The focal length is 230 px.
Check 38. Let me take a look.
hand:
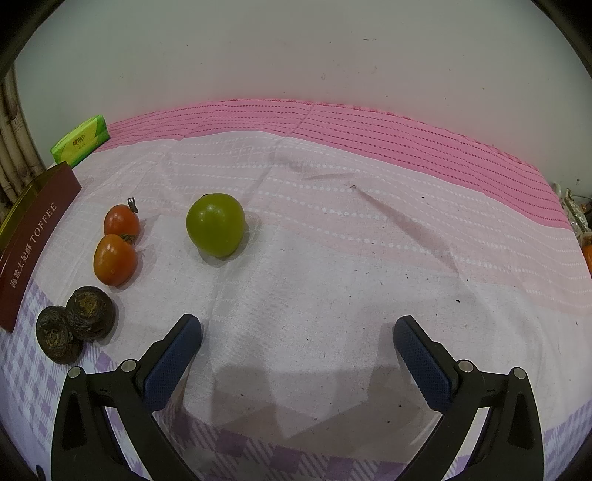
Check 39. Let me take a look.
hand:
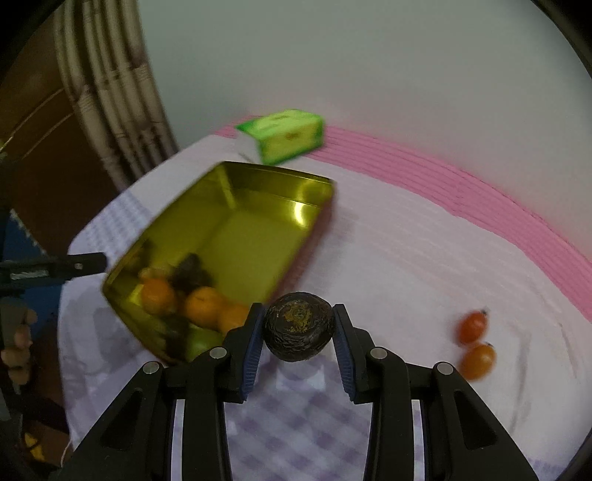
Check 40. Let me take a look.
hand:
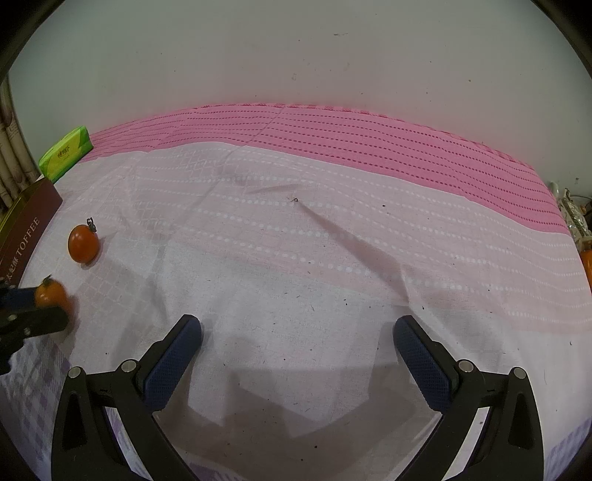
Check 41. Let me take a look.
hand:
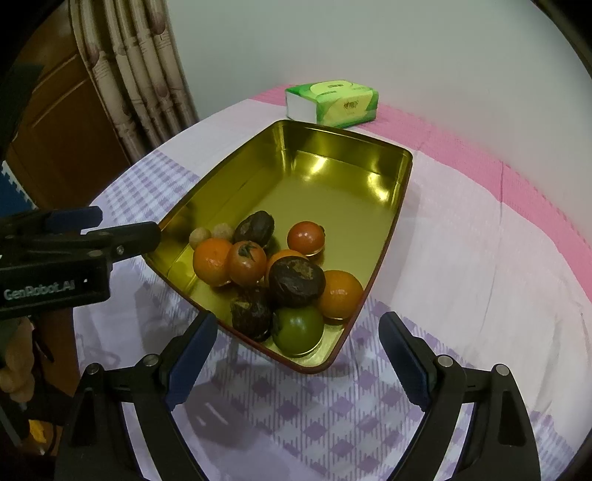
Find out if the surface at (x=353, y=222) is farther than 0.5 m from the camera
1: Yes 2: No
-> 2
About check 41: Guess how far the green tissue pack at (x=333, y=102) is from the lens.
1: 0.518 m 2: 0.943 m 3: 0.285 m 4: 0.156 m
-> 3
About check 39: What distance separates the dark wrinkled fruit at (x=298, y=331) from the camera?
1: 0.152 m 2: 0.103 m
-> 2
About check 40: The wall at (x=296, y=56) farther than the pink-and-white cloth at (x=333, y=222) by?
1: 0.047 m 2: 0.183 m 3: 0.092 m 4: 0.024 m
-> 3
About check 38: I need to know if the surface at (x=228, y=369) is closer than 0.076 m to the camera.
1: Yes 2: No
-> 2
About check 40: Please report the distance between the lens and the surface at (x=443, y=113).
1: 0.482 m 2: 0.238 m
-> 2
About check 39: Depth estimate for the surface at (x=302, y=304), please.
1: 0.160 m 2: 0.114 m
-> 2
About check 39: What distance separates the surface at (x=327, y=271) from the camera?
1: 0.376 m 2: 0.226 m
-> 2
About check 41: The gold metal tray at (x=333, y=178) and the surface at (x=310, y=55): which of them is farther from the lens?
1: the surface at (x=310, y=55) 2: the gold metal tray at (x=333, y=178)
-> 1
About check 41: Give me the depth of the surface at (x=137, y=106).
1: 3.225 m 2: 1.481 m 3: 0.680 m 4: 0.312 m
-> 3
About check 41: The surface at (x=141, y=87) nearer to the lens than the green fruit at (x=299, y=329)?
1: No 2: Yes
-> 1
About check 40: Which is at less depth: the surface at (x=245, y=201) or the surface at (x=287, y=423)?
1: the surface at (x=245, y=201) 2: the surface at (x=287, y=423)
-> 2
